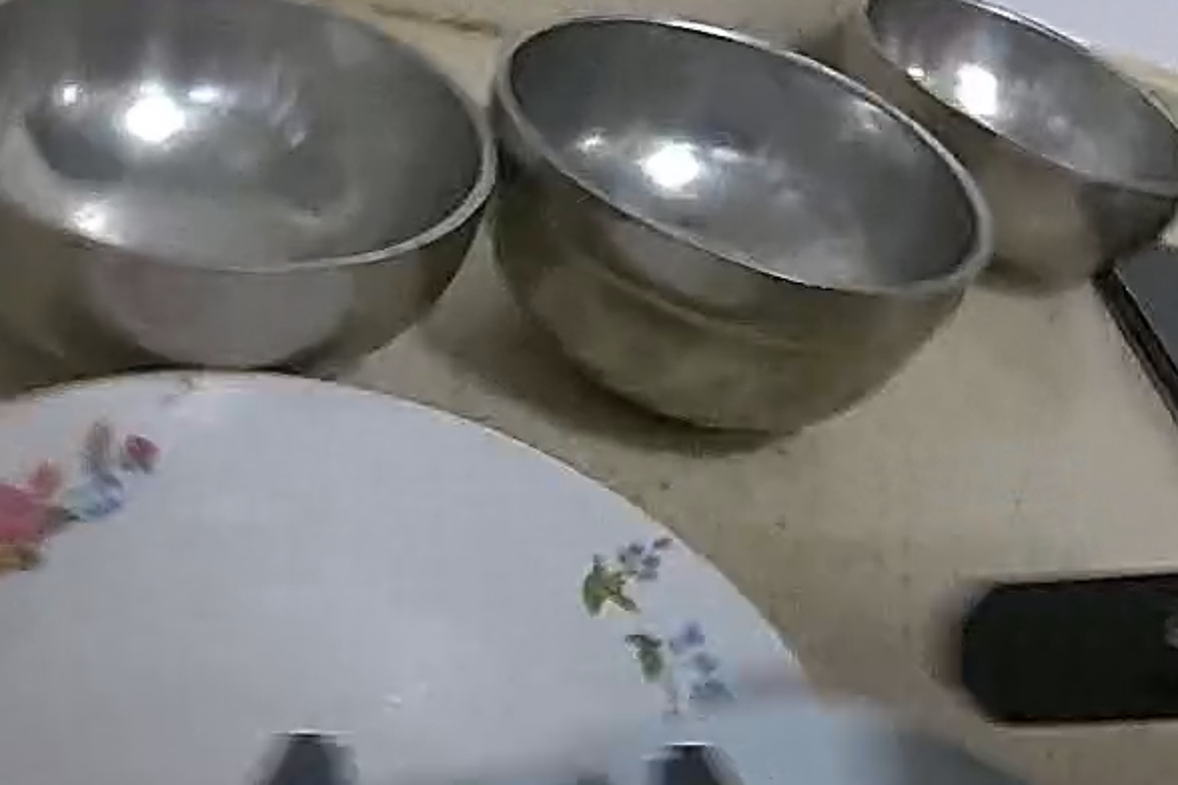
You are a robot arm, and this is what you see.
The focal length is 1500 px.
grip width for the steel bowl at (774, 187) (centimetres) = 9.4
